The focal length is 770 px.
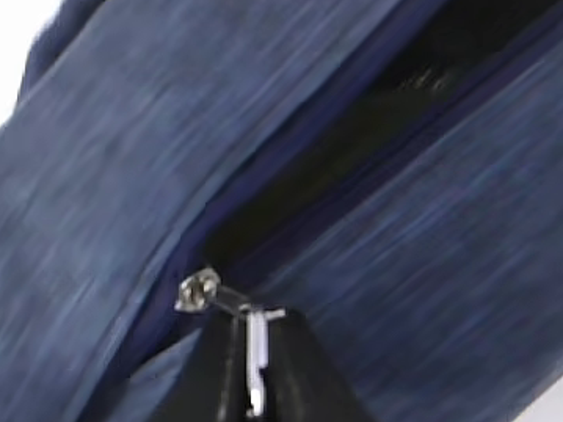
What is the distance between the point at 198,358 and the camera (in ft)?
0.326

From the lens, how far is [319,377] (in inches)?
3.74

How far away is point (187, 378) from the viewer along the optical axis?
3.72 inches

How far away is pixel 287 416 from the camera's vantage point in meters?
0.087

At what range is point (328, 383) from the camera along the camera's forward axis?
94 millimetres

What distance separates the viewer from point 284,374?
9.5 cm

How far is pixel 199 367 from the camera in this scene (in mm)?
97
